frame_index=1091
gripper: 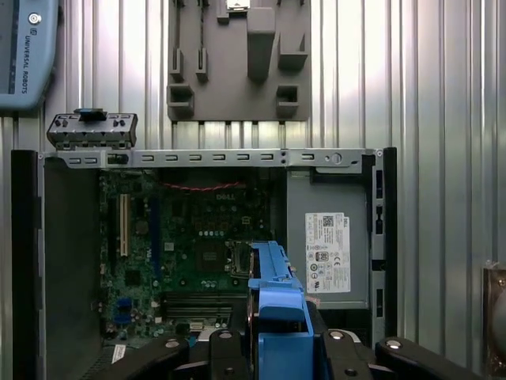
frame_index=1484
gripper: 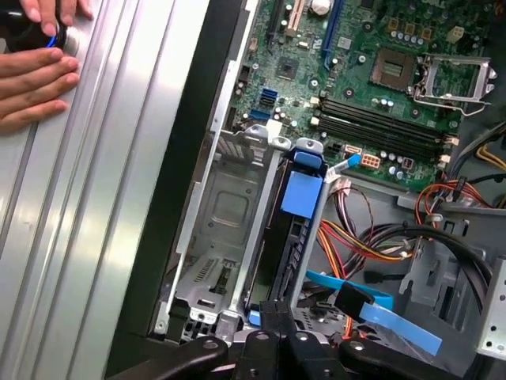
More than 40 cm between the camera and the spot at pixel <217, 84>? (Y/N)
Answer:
N
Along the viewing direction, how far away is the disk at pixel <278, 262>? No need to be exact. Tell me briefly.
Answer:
I'd estimate 20 cm.
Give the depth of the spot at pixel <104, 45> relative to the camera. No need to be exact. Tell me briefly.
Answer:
I'd estimate 36 cm.
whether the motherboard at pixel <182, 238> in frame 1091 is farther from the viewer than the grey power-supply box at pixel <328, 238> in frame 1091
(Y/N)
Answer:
Y
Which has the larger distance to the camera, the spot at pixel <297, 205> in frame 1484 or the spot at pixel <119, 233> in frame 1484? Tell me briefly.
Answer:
The spot at pixel <119, 233> in frame 1484 is deeper.
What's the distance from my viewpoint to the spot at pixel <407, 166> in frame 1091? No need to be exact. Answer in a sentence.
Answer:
The spot at pixel <407, 166> in frame 1091 sits about 46 cm away.
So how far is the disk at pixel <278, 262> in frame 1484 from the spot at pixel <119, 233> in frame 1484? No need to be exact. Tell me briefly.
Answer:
They're about 23 cm apart.
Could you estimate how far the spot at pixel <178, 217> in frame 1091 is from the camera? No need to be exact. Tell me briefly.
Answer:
Depth: 44 cm.
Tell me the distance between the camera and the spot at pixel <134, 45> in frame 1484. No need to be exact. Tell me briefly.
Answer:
Depth: 36 cm.
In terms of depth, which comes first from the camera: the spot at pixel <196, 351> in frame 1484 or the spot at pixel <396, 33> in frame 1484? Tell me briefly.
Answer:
The spot at pixel <196, 351> in frame 1484 sits closer.
